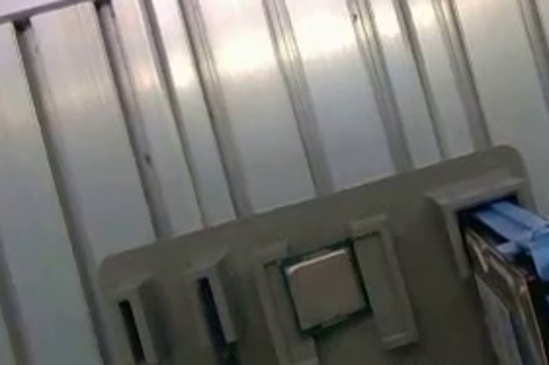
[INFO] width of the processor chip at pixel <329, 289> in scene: 3.1 centimeters
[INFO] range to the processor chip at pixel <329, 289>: 35.7 centimeters
